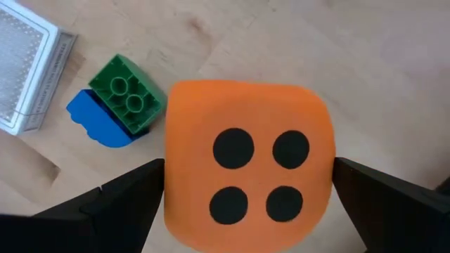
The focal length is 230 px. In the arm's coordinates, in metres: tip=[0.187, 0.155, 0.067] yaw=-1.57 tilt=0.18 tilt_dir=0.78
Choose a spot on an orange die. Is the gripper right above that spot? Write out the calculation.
Orange die: pixel (247, 172)
Spot straight below the gripper: (247, 166)
Error right in the picture ≈ 0.001 m
Error up in the picture ≈ 0.006 m, ignoring height (the point only appears below the landing spot because of the viewpoint)
Picture right, in the arm's axes = (cos(yaw), sin(yaw)) = (cos(-1.57), sin(-1.57)) = (0.001, -1.000)
Picture up, in the arm's axes = (-sin(yaw), cos(yaw)) = (1.000, 0.001)
Move = error right × picture right + error up × picture up = 0.001 × (0.001, -1.000) + 0.006 × (1.000, 0.001) = (0.006, -0.001) m
Target = tip + move = (0.187, 0.155) + (0.006, -0.001) = (0.193, 0.154) m
Distance to move = √(0.006² + (-0.001)²) = 0.006 m
Lined up (within 0.02 m)? 0.006 < 0.02, so yes
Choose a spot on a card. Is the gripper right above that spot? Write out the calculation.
Card: pixel (24, 70)
Spot straight below the gripper: (247, 166)
Error right in the picture ≈ -0.160 m
Error up in the picture ≈ 0.045 m
Picture right, in the arm's axes = (cos(yaw), sin(yaw)) = (cos(-1.57), sin(-1.57)) = (0.001, -1.000)
Picture up, in the arm's axes = (-sin(yaw), cos(yaw)) = (1.000, 0.001)
Move = error right × picture right + error up × picture up = -0.160 × (0.001, -1.000) + 0.045 × (1.000, 0.001) = (0.045, 0.160) m
Target = tip + move = (0.187, 0.155) + (0.045, 0.160) = (0.232, 0.315) m
Distance to move = √(0.045² + 0.160²) = 0.166 m
Lined up (within 0.02 m)? 0.166 ≥ 0.02, so no
